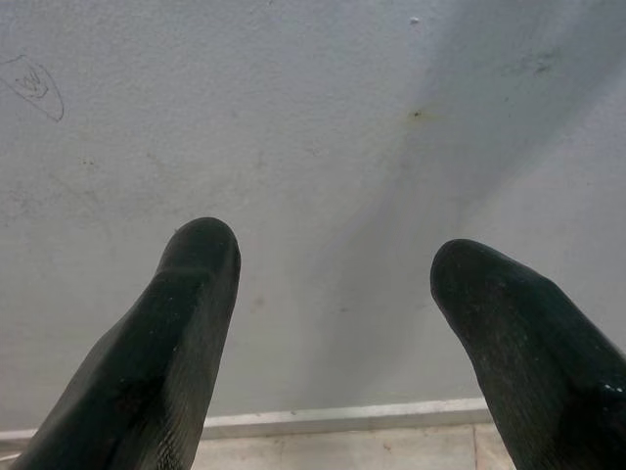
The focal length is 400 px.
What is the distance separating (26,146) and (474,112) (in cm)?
31.6

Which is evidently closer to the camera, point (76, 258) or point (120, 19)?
point (120, 19)

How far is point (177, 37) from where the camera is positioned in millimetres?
230

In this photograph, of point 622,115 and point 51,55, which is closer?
point 51,55

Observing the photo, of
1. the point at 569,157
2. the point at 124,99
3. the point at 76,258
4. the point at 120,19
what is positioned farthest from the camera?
the point at 76,258

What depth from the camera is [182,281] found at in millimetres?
71

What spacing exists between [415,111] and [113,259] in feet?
0.958

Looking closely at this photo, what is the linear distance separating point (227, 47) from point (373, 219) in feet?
0.576

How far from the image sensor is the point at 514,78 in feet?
0.830

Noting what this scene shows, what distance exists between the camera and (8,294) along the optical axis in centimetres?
39.3

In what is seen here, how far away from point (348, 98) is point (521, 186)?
0.538 feet

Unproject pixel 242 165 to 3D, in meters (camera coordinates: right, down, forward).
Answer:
(-0.054, -0.052, 0.297)

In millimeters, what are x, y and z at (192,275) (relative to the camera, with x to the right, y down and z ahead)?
(-23, 7, 73)

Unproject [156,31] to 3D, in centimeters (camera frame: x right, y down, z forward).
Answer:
(-9.2, -11.9, 22.8)

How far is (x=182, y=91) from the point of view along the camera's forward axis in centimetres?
25.4

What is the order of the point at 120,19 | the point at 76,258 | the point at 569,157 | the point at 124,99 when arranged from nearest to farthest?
the point at 120,19 < the point at 124,99 < the point at 569,157 < the point at 76,258

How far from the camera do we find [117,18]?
0.727ft

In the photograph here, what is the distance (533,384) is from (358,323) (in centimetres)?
39.6

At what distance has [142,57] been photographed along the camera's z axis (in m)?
0.238

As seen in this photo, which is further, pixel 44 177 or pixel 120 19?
pixel 44 177

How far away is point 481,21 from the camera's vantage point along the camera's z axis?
0.228 metres

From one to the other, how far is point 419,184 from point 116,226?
0.255m

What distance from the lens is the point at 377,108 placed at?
26.6cm
